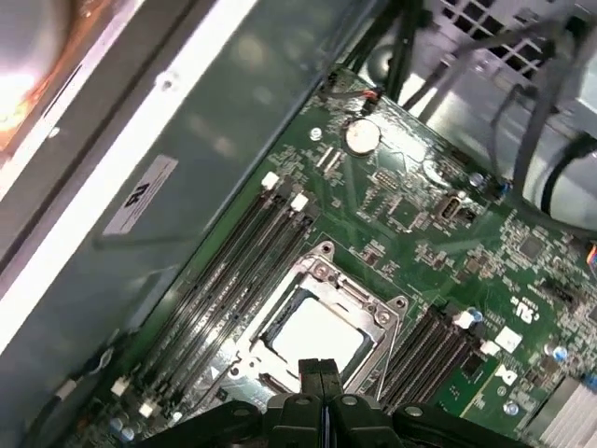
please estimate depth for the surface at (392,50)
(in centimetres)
24 centimetres
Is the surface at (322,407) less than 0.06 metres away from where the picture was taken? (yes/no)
no
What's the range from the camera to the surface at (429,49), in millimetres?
239 millimetres
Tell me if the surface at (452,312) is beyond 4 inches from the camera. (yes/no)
yes
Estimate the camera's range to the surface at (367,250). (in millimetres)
224 millimetres
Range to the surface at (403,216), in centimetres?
22 centimetres
